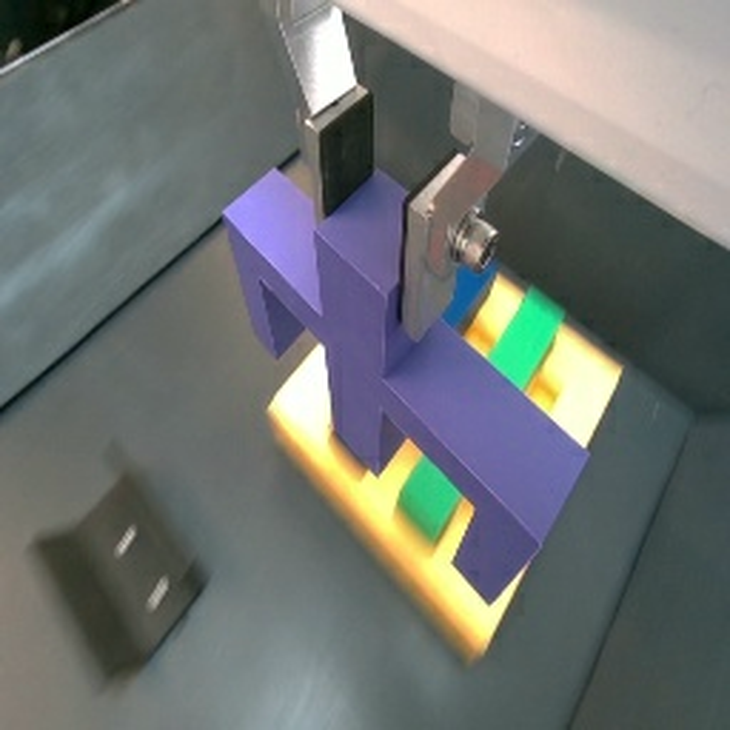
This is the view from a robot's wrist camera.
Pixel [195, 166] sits 55.5 centimeters from the camera.
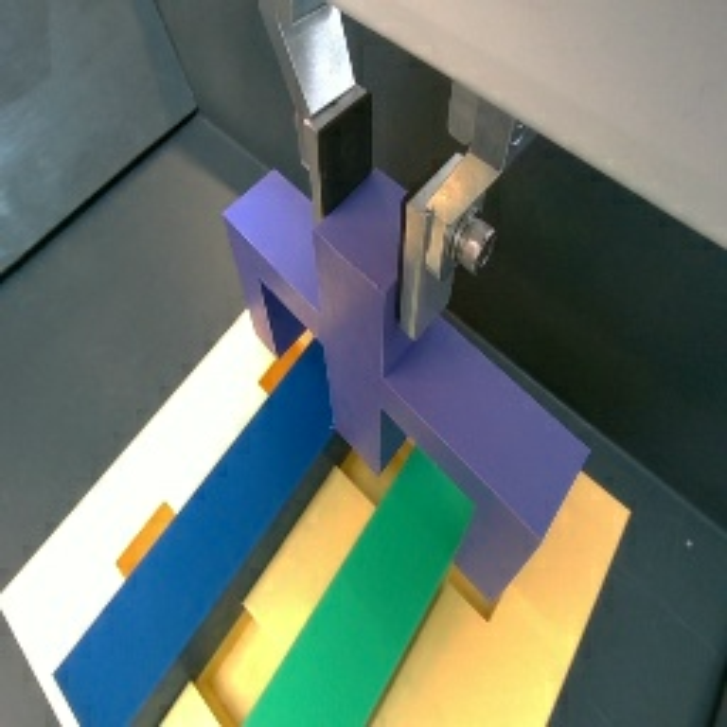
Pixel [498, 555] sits 16.4 centimeters from the camera.
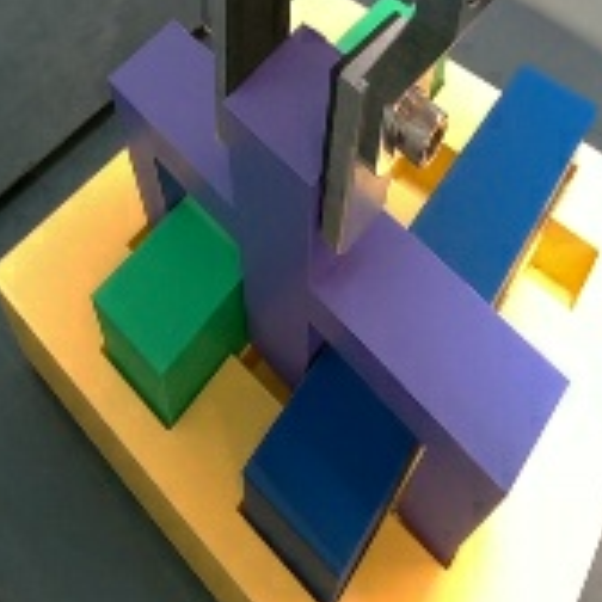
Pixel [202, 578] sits 22.2 centimeters from the camera.
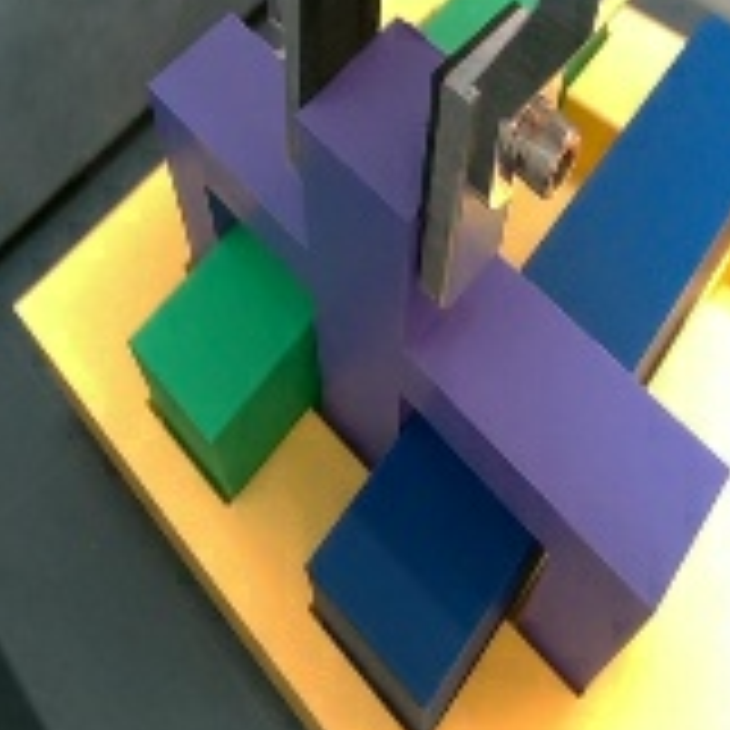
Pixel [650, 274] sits 19.5 centimeters from the camera.
